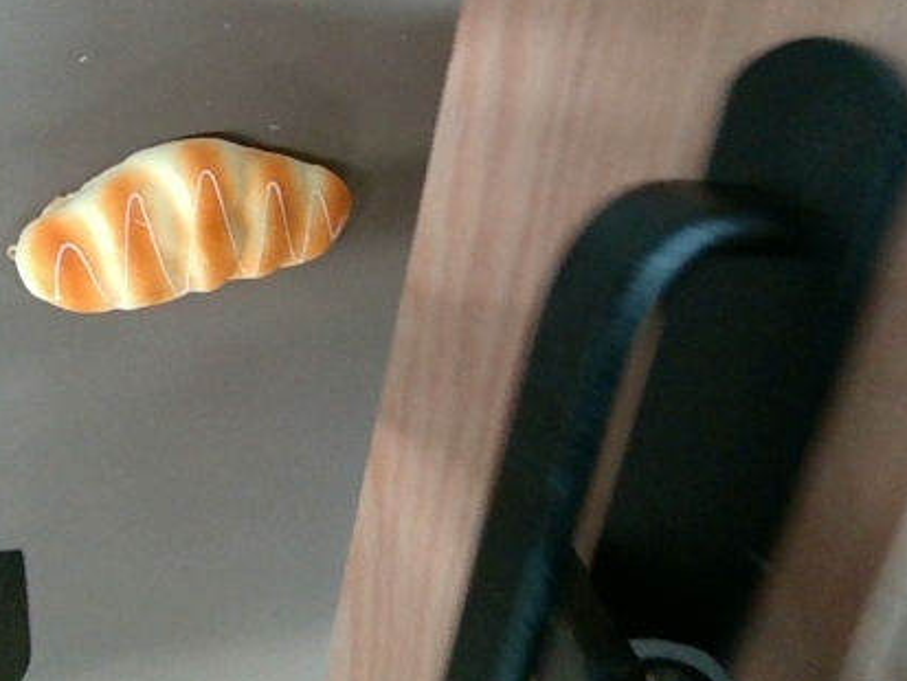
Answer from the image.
- does the tool need to go right to center on the striped orange bread-shaped toy at (x=189, y=214)
= nope
- How far is the striped orange bread-shaped toy at (x=189, y=214) from the tool's pointing line, up or down, in the wrist camera image, in inches?
= up: 1.5
- How far in front of the tool tip does the striped orange bread-shaped toy at (x=189, y=214) sit along the gripper's pointing direction, ignoring sideways offset, in inches? Leave out the unit.
= 6.5
